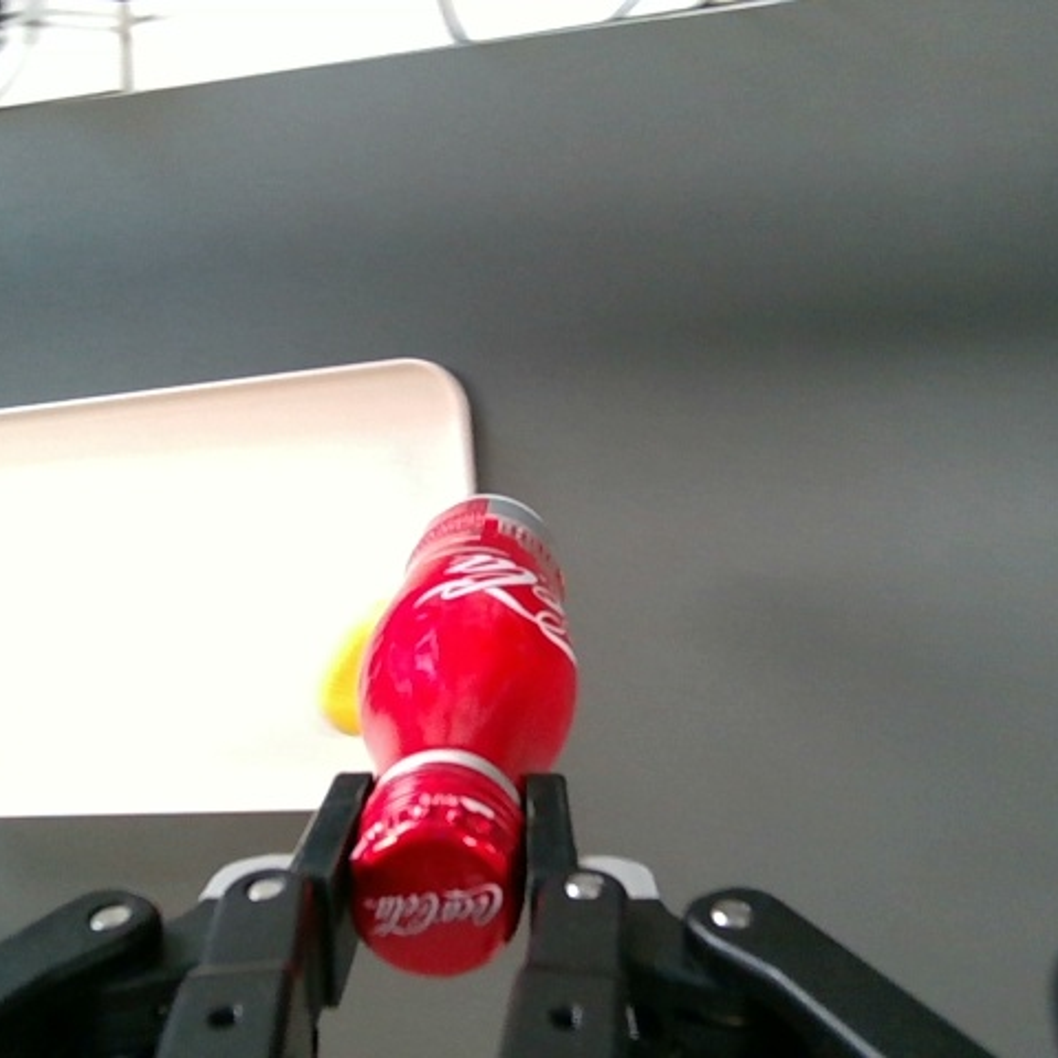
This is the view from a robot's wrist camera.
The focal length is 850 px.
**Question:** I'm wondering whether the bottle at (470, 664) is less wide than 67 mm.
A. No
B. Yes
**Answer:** B

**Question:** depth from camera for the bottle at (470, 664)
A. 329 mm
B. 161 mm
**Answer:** B

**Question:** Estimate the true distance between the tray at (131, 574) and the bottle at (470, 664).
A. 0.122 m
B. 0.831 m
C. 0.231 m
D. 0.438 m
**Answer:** D

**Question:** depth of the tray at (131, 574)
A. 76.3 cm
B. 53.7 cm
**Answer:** B

